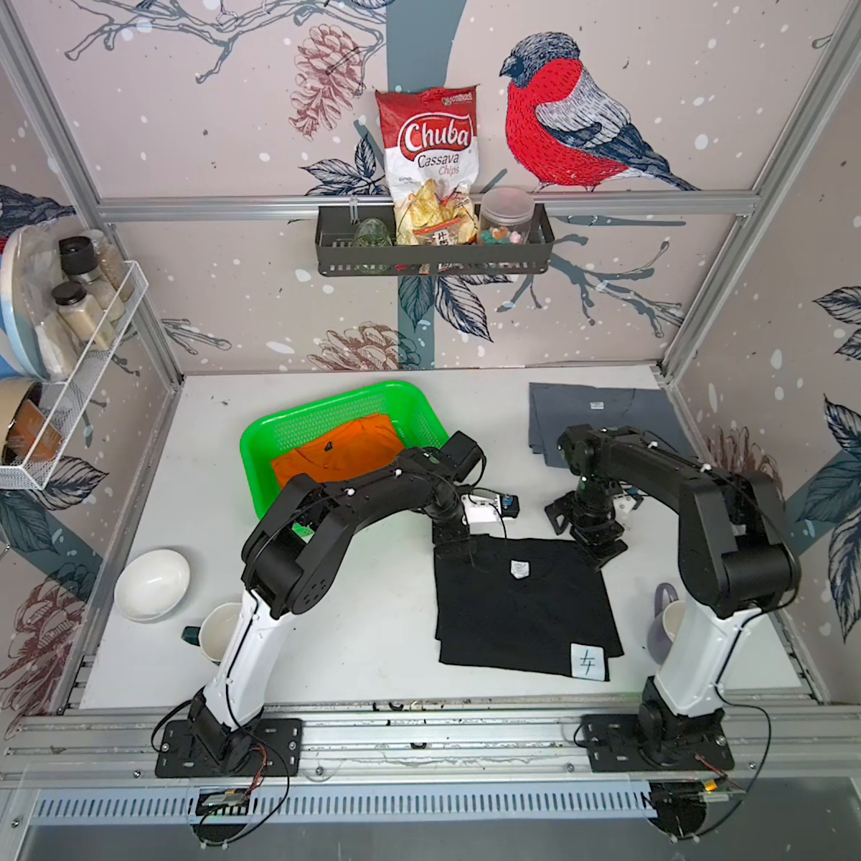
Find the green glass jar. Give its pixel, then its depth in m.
(372, 230), 0.915 m
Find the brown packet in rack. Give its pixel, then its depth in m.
(31, 435), 0.651 m
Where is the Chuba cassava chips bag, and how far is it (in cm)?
(430, 137), 80.3 cm
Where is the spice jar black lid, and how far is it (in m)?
(78, 255), 0.798 m
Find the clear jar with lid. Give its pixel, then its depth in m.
(507, 210), 0.839 m
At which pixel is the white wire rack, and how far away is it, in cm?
(69, 294), 75.7 cm
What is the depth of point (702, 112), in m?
0.856
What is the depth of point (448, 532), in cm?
86.3
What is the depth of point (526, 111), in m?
0.867
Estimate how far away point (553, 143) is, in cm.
90.9
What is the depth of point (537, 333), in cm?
123.6
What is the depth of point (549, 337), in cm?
124.2
